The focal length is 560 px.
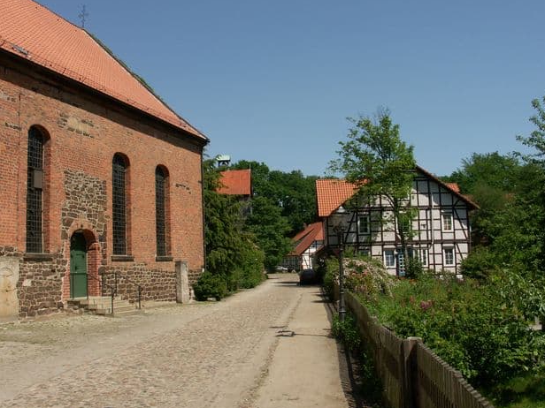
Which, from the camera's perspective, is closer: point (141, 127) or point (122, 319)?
point (122, 319)

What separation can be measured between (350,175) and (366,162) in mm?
1441

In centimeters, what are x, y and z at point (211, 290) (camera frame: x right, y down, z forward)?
(-304, 437, 2828)

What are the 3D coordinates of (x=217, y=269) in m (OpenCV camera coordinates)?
(-3.11, 3.71, 31.71)

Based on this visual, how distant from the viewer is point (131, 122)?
24.1m

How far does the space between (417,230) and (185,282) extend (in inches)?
712

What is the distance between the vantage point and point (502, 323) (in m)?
8.15

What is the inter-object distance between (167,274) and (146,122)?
6.99m

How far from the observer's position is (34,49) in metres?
19.8

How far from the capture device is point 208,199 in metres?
32.9

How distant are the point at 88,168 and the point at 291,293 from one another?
16599 mm

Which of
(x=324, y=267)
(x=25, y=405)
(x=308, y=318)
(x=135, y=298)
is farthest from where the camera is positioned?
(x=324, y=267)

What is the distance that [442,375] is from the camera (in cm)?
455

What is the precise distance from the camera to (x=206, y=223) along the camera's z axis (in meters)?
32.1

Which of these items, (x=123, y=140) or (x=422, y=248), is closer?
(x=123, y=140)

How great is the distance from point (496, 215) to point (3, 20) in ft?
67.7

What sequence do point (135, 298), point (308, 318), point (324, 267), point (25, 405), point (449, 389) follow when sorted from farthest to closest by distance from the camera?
point (324, 267) > point (135, 298) > point (308, 318) > point (25, 405) > point (449, 389)

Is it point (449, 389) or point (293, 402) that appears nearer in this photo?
point (449, 389)

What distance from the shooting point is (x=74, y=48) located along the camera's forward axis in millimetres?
24330

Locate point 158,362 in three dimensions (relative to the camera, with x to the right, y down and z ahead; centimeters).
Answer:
(-220, 307, 1088)

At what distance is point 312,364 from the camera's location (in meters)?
10.8

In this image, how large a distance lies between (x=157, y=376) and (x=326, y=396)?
304cm

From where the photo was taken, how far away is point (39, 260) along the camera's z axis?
1866cm
